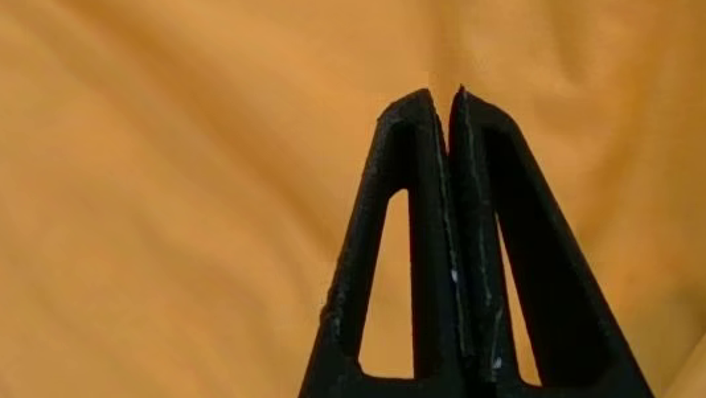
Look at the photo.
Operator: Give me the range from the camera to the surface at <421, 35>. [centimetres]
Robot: 21.7
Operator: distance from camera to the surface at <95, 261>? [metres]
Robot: 0.258
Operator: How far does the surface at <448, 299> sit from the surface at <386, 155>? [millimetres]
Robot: 25
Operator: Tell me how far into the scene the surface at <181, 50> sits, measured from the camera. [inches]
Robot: 9.6
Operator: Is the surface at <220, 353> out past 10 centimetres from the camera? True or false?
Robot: true
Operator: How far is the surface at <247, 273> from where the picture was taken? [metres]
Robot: 0.243
